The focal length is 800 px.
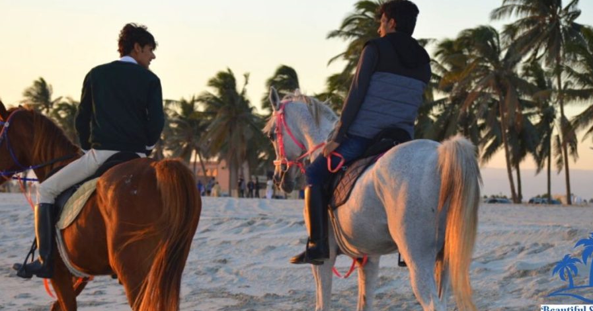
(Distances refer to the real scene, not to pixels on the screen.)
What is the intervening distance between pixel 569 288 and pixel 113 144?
5238 millimetres

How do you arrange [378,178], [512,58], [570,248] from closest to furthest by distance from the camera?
1. [378,178]
2. [570,248]
3. [512,58]

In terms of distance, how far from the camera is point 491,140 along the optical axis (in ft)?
181

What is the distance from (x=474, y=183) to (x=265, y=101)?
60.4 metres

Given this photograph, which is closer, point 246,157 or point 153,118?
point 153,118

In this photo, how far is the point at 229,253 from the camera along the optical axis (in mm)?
13120

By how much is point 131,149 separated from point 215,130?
5707cm

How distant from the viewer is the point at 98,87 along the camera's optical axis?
209 inches

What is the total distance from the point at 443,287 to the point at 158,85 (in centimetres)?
229

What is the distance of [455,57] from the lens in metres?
46.1

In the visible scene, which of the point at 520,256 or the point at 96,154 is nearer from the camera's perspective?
the point at 96,154

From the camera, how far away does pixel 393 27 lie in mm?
5488

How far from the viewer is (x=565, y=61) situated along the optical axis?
141ft

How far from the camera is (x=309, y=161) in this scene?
20.5 feet

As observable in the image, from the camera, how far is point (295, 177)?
6276mm

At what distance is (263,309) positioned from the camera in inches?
338

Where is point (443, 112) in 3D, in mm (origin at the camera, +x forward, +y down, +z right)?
(51784, -2811, 9529)

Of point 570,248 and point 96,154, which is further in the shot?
point 570,248

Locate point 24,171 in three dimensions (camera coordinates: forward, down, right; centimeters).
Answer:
(600, 12, -205)

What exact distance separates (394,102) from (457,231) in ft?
4.13

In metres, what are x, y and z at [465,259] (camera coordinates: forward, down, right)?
(4.53, 0.59, 0.96)

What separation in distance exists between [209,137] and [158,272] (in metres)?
57.2

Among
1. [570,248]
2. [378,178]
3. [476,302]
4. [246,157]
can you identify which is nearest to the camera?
[378,178]
